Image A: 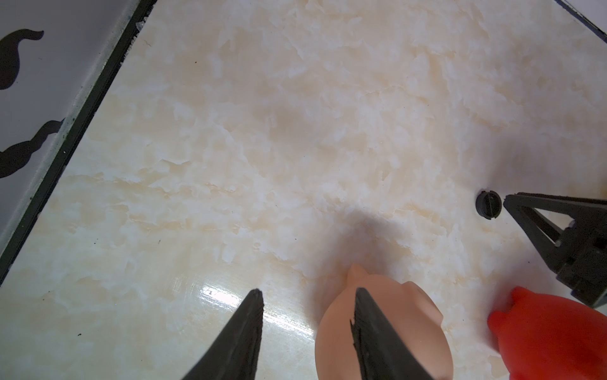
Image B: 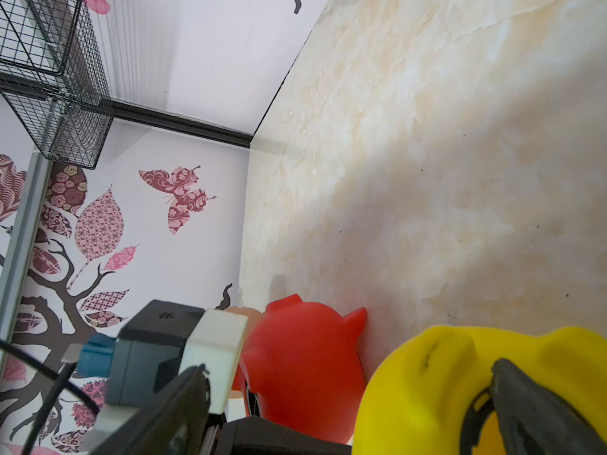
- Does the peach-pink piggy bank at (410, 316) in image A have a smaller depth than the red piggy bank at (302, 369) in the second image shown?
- yes
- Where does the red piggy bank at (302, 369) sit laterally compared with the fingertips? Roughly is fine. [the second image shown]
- left: 3 cm
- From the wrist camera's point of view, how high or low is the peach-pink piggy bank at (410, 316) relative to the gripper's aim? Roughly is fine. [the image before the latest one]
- down: 7 cm
